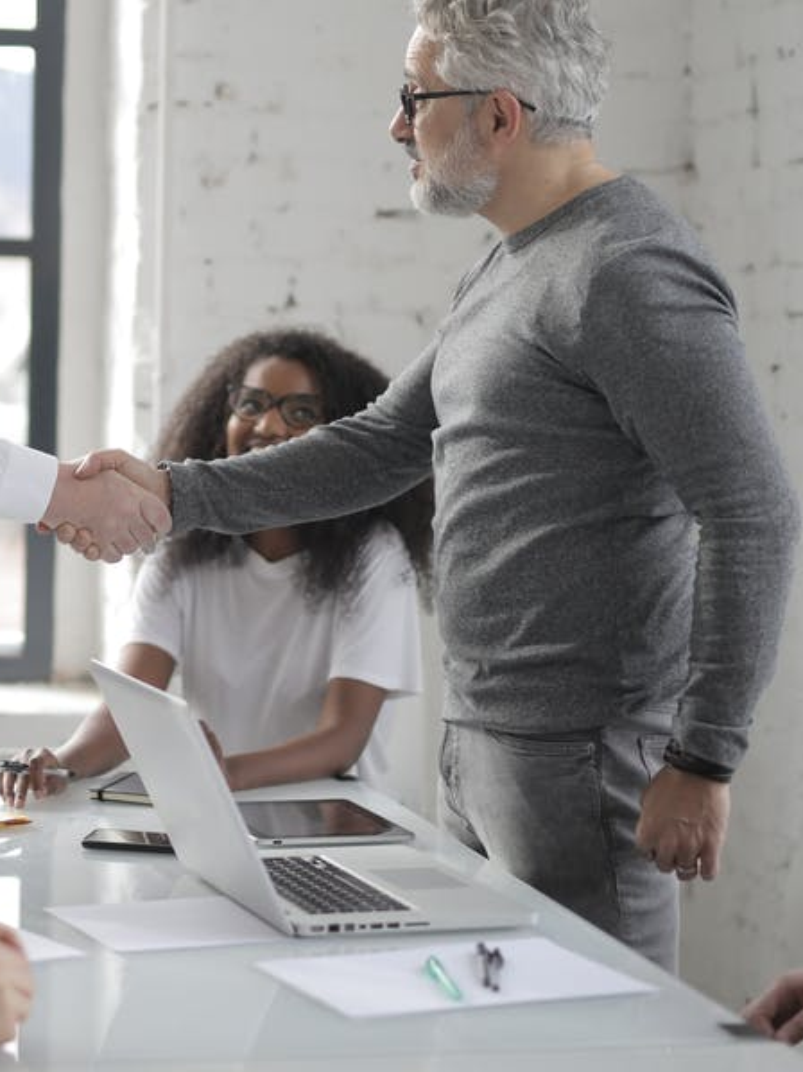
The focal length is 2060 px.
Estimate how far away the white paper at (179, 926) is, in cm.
178.4
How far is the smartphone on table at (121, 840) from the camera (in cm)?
212.3
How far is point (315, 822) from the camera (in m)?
2.209
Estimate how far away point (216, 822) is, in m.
1.833
